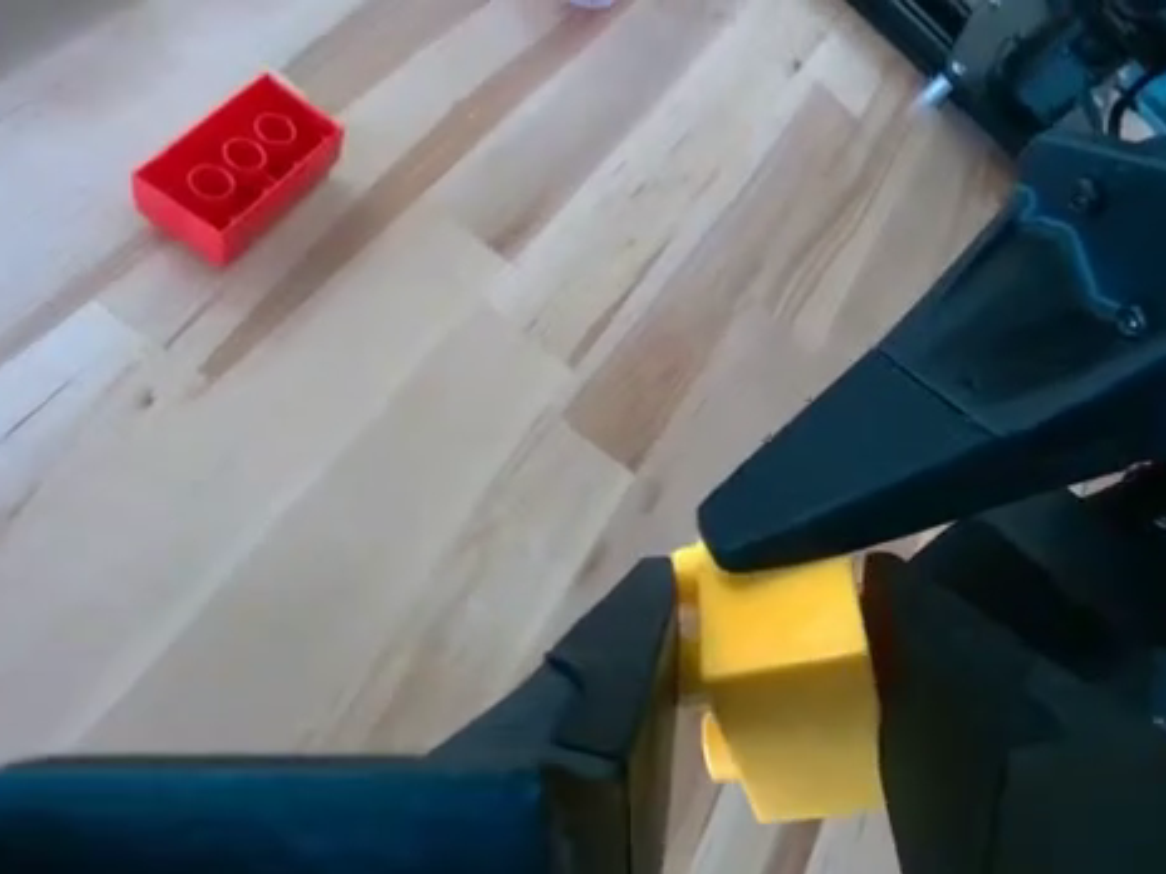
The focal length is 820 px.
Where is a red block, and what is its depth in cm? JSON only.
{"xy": [242, 167], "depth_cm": 27.6}
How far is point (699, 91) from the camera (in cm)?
42.5
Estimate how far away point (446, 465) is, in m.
0.29
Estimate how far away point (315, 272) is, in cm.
29.4
